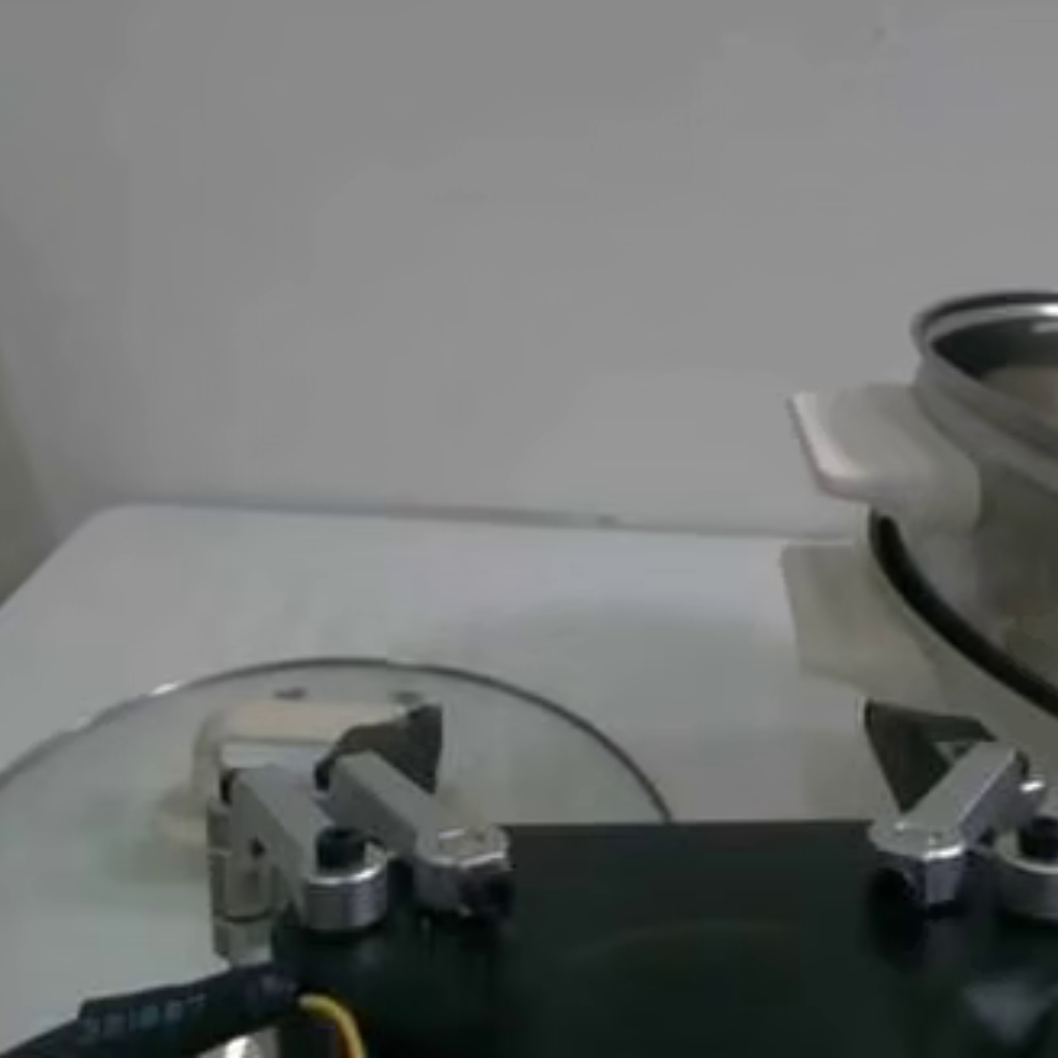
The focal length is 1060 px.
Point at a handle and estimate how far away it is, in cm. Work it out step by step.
Position in the image: (891, 466)
Opposite edges: (808, 458), (969, 458)
Size in the image = 969 − 808 = 161 px
True size ≈ 4.5 cm
Distance = focal length × true size / size in the image = 1060 × 4.5 / 161 = 29.6 cm
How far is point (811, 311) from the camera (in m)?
0.674
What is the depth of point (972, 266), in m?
0.668
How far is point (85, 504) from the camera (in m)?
0.698
